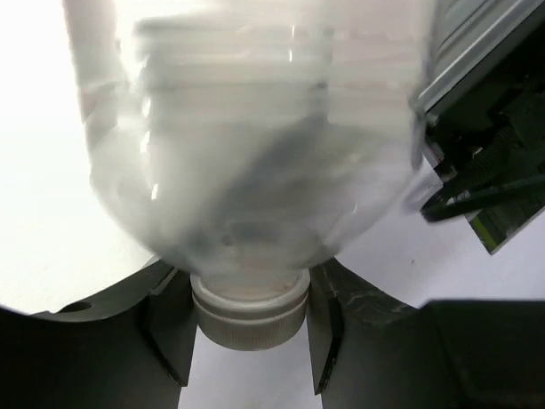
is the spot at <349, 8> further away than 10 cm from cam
yes

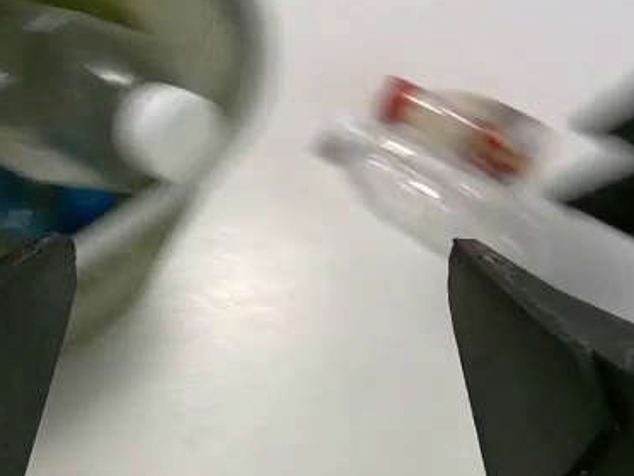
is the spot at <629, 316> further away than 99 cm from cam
no

